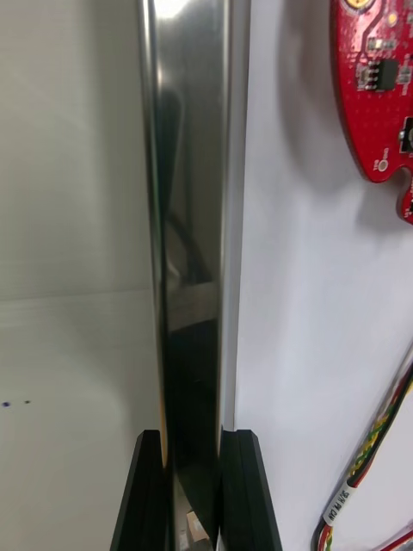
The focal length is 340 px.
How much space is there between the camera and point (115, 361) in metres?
0.110

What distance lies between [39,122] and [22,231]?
2.7 centimetres

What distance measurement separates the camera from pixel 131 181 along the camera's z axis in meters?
0.090

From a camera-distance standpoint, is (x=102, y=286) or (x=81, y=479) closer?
(x=102, y=286)

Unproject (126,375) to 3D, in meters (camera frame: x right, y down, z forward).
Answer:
(-0.024, 0.034, 0.113)

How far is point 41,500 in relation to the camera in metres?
0.129

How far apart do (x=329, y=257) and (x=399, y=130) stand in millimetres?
45

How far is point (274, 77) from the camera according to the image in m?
0.092

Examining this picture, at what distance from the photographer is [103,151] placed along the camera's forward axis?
0.085 meters

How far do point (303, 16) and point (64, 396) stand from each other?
0.432 feet

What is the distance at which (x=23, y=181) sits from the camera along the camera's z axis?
0.084 meters

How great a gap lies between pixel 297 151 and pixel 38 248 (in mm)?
79

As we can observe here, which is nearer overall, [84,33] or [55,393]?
[84,33]

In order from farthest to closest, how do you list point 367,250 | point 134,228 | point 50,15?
point 367,250, point 134,228, point 50,15

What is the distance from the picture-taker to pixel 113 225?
0.305ft

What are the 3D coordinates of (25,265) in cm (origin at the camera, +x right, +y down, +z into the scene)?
(-4.8, -0.3, 9.3)

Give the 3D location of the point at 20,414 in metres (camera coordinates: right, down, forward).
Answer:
(-0.059, 0.046, 0.112)

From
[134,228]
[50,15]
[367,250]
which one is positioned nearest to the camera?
[50,15]

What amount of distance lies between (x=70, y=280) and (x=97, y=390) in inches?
1.61

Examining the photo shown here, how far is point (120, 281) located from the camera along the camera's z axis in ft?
0.327

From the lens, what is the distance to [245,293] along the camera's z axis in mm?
117

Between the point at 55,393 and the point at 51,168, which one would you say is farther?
the point at 55,393
